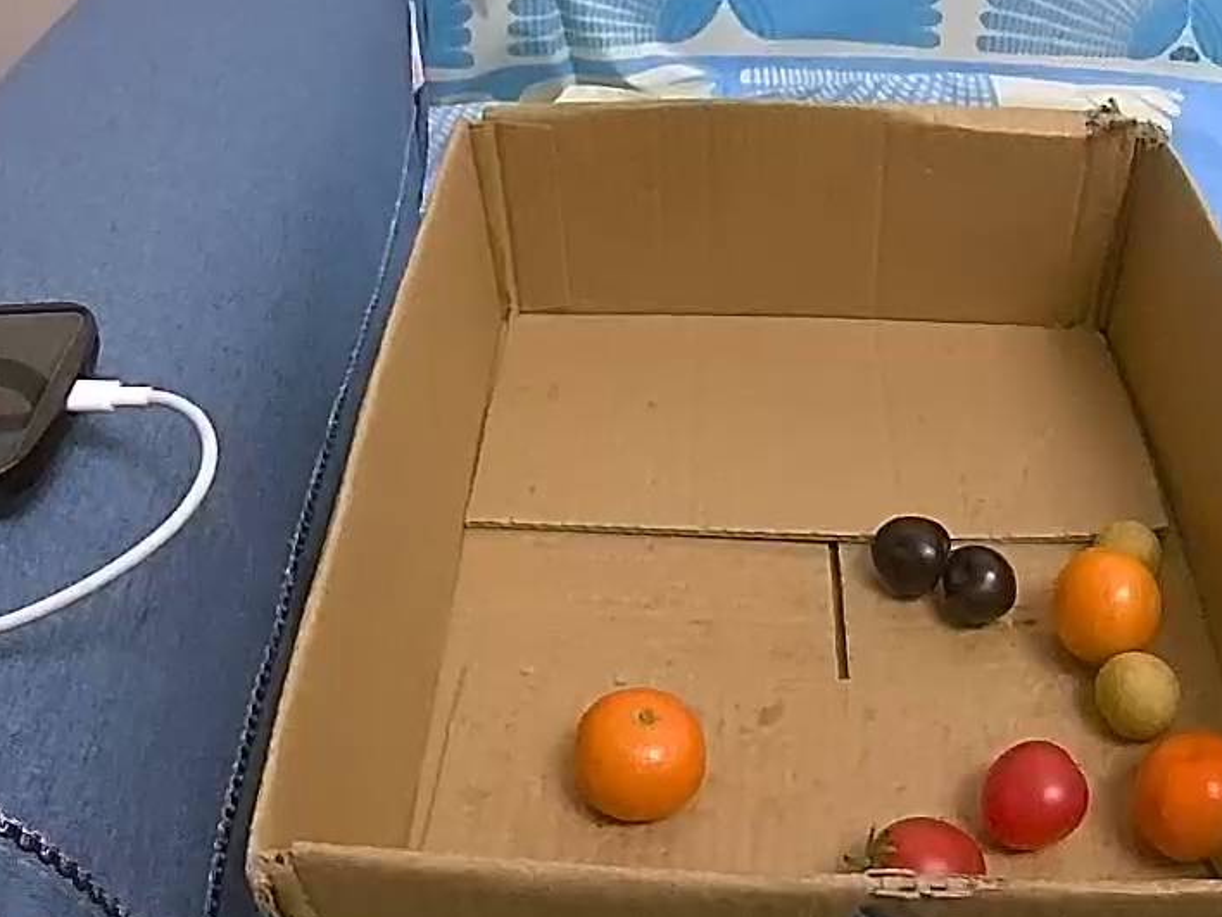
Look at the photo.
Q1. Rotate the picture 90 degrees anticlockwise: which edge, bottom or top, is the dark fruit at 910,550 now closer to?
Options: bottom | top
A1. top

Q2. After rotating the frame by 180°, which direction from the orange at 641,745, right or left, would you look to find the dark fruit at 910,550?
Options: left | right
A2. left

